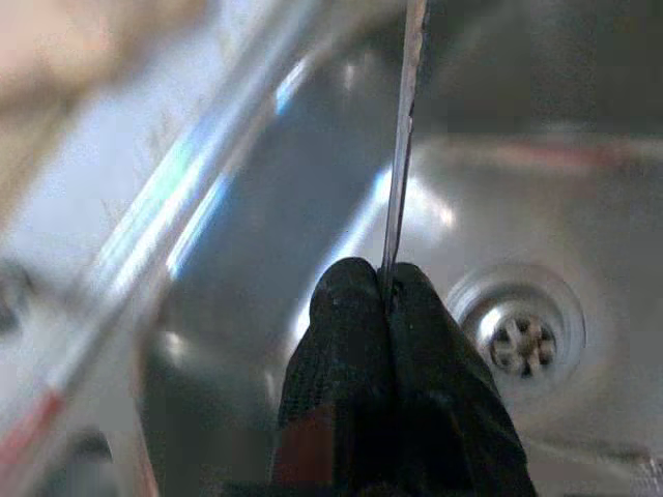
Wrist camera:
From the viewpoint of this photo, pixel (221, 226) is 36 centimetres away.
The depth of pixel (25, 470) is 36 centimetres.
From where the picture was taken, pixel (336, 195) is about 41 centimetres away.
